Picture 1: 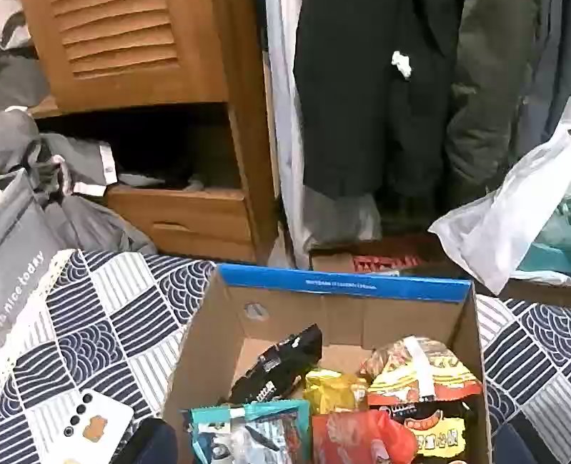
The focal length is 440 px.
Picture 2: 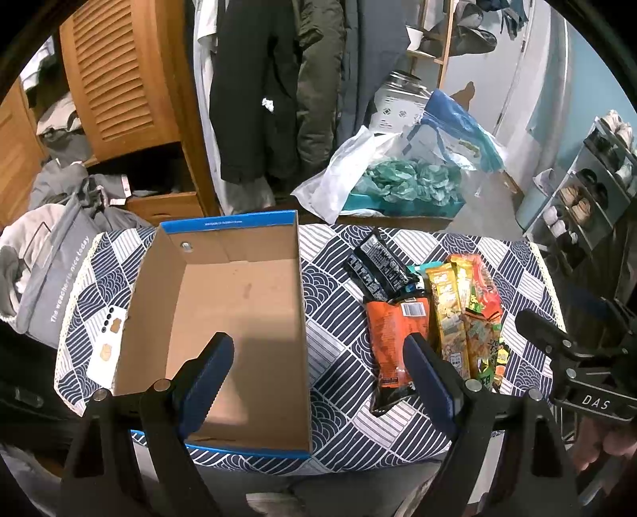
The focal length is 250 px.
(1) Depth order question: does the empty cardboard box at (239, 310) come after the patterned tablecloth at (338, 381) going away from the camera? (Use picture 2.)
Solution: Yes.
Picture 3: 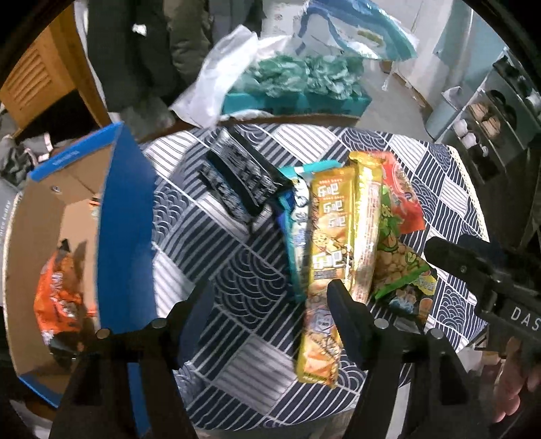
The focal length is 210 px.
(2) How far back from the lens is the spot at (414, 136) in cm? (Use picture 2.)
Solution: 52
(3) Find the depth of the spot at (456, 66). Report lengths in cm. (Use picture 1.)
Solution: 49
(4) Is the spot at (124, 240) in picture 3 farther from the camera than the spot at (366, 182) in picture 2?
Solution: No.
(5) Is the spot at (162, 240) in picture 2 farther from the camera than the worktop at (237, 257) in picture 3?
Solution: Yes.
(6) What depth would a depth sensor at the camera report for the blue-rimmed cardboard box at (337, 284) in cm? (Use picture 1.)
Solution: 36
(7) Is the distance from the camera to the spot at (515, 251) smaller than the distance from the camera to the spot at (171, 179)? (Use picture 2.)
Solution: Yes.
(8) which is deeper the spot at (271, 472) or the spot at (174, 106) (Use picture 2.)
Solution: spot at (174, 106)
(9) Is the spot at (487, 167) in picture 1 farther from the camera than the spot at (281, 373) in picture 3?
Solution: Yes.
